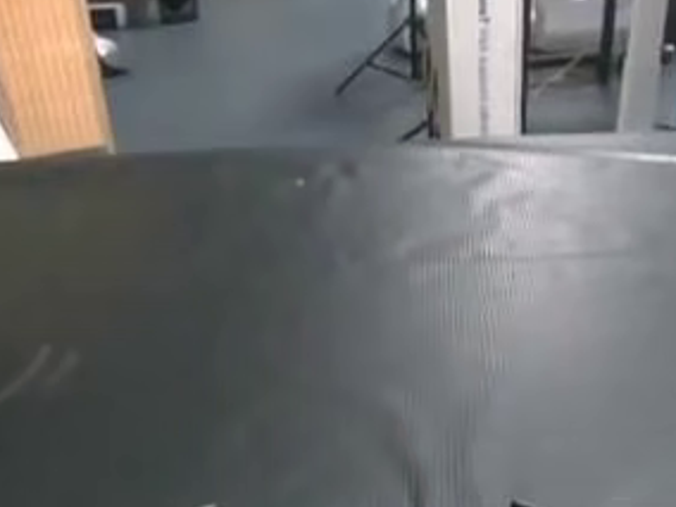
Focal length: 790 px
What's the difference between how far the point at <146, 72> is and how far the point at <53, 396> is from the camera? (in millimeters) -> about 3552 mm
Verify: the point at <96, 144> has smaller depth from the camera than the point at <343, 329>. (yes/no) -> no
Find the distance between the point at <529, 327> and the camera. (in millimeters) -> about 369 mm
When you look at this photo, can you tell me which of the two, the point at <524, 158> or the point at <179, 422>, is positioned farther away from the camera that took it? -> the point at <524, 158>
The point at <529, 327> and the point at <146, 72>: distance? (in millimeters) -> about 3789 mm
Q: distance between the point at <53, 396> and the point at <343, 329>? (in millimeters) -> about 138 mm
